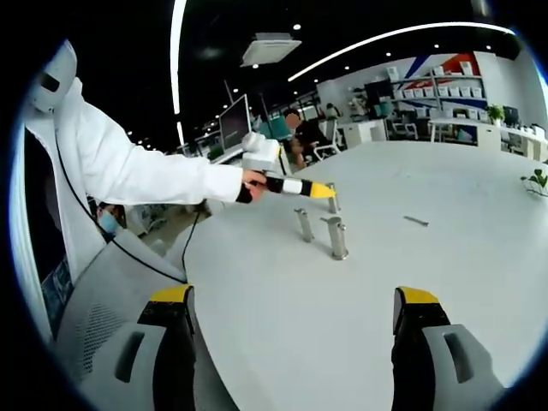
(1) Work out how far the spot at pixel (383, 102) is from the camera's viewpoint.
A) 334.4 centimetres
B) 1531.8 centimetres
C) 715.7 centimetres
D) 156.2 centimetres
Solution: A
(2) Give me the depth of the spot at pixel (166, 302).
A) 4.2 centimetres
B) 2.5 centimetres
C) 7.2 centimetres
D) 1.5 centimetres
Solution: C
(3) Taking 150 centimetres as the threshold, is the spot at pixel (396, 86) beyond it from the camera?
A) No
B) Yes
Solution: B
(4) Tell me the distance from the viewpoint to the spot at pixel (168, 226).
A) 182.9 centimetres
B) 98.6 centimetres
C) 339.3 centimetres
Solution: C
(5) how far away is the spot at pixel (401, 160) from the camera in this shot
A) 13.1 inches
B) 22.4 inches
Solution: B
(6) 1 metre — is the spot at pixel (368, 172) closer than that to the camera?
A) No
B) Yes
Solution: B
